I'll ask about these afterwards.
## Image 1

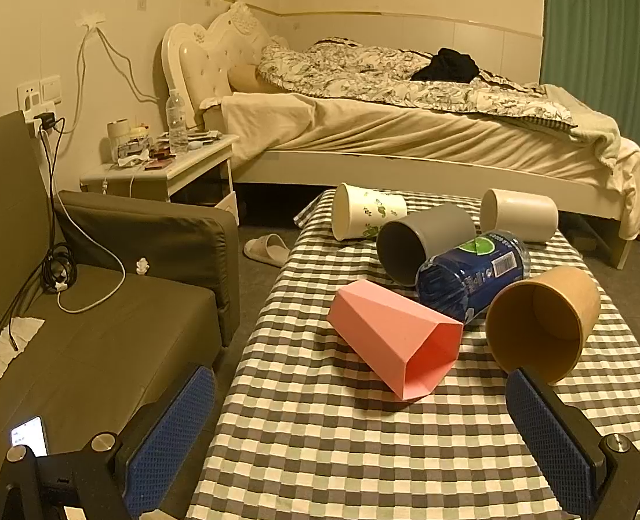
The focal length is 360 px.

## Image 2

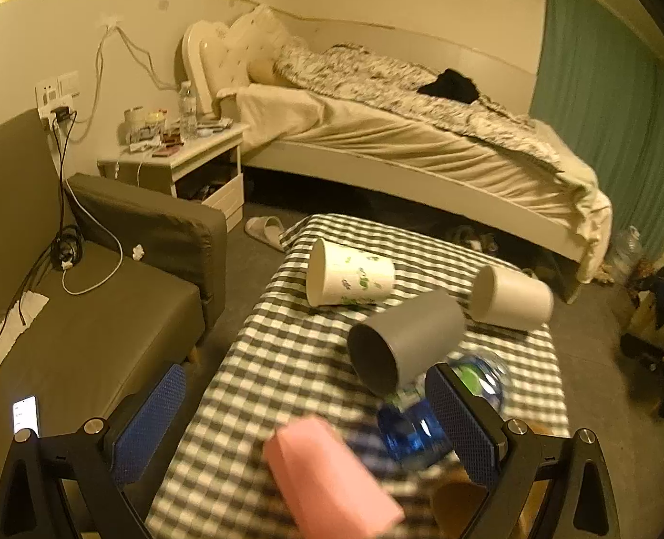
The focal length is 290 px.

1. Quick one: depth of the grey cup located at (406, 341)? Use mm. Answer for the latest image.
I'd estimate 221 mm.
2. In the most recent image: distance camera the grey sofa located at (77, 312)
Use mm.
Roughly 462 mm.
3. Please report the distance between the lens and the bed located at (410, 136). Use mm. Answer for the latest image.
I'd estimate 1040 mm.
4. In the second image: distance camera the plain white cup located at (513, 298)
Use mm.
It's roughly 298 mm from the lens.
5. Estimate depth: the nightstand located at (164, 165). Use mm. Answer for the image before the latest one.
That's 961 mm.
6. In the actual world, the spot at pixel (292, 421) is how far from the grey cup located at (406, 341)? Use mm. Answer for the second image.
I'd say 115 mm.
